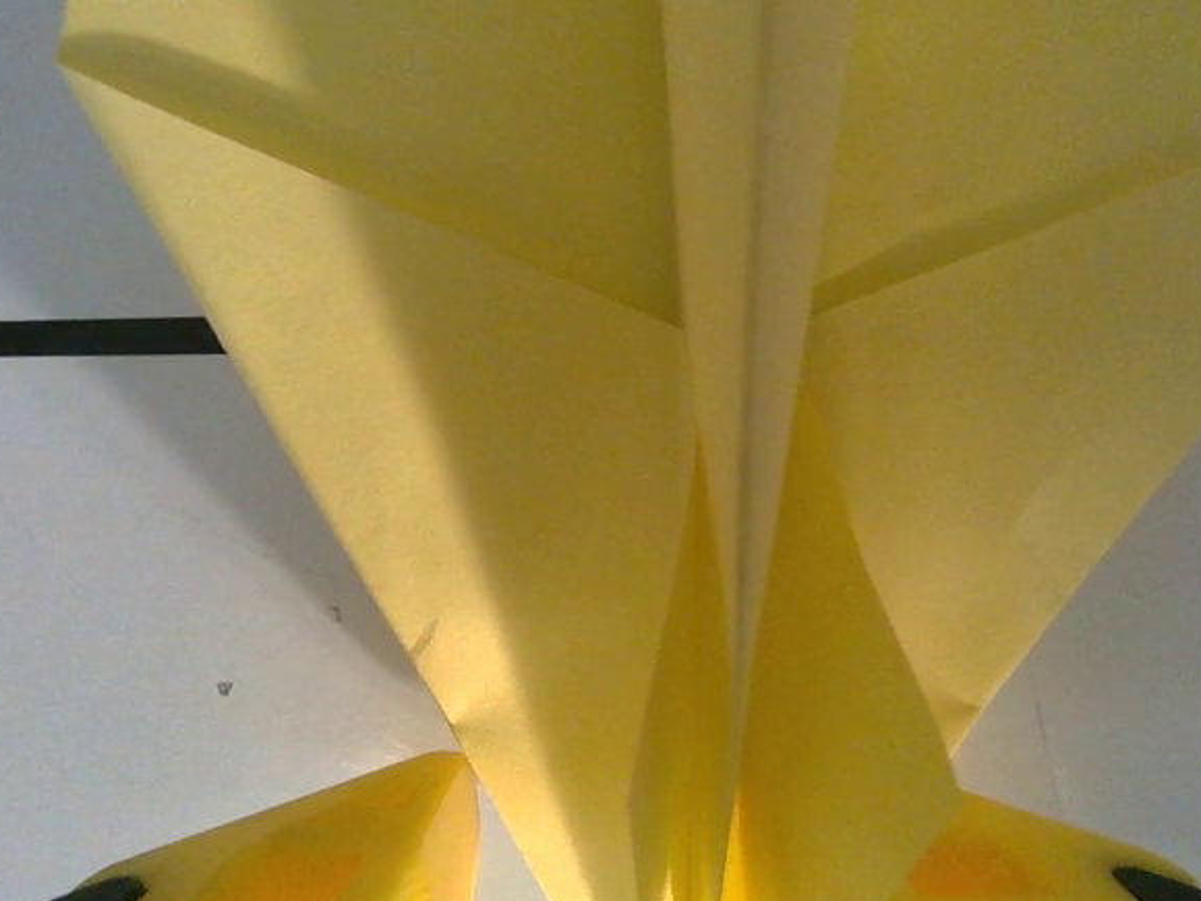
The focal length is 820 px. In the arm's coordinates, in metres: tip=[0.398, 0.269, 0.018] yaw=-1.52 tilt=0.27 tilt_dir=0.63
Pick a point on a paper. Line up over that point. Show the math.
Paper: at (613, 402)
Spot straight below the gripper: (615, 791)
Offset right in the image ≈ 0.001 m
Offset up in the image ≈ 0.045 m
Image right, in the arm's axes = (cos(yaw), sin(yaw)) = (cos(-1.52), sin(-1.52)) = (0.051, -0.999)
Image up, in the arm's axes = (-sin(yaw), cos(yaw)) = (0.999, 0.051)
Move = offset right × image right + offset up × image up = 0.001 × (0.051, -0.999) + 0.045 × (0.999, 0.051) = (0.045, 0.001) m
Target = tip + move = (0.398, 0.269) + (0.045, 0.001) = (0.443, 0.270) m
Length of the move = √(0.045² + 0.001²) = 0.045 m
Lined up already (within 0.02 m)? 0.045 ≥ 0.02, so no
